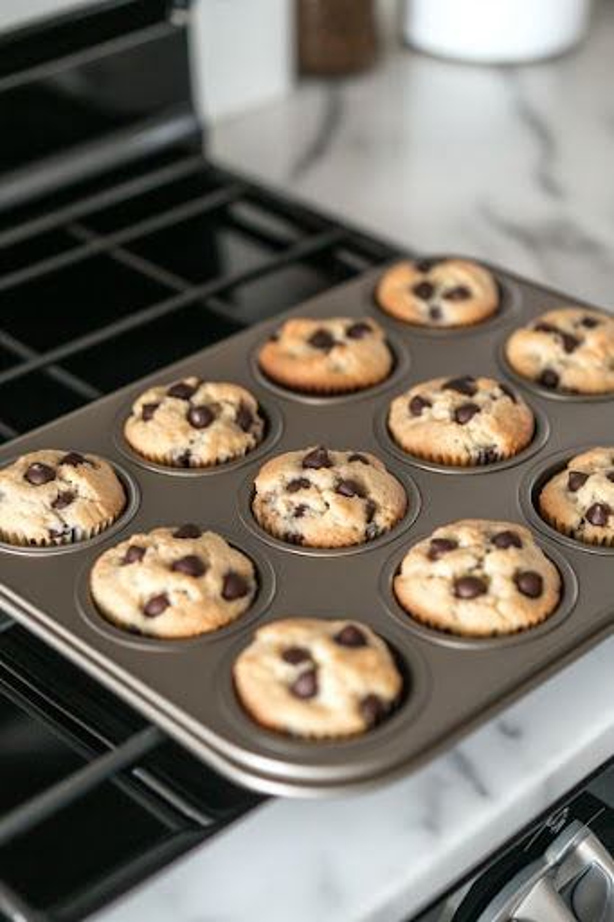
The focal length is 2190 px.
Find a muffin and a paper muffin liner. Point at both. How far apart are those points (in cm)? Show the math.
Muffin: at (317, 677), depth ≈ 87.8 cm
Paper muffin liner: at (470, 632), depth ≈ 91.2 cm
Difference in the image plane ≈ 6.6 cm
Depth difference = 91.2 - 87.8 = 3.4 cm
Straight-line distance = √(difference in the image plane² + depth difference²) = √(6.6² + 3.4²) = 7.4 cm
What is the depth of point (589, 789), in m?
0.943
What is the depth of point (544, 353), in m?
1.074
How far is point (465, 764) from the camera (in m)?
0.905
